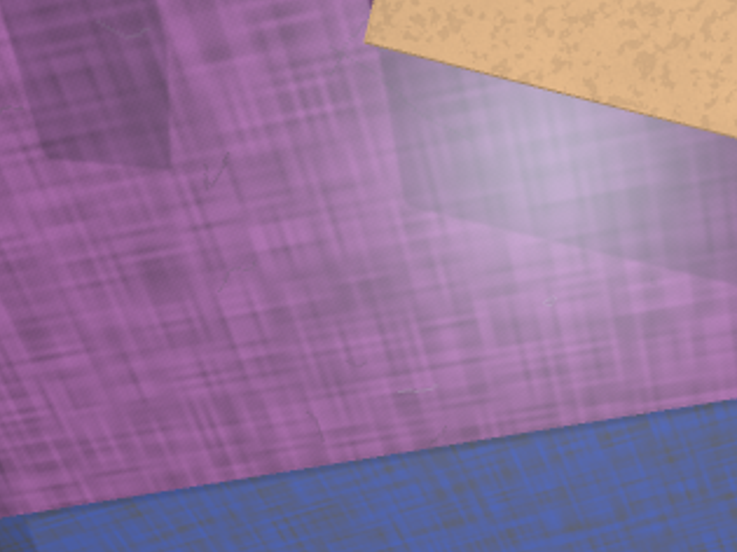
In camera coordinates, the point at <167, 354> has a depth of 11 inches.
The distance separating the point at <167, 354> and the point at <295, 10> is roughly 4 inches.
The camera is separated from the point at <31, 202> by 10 inches.
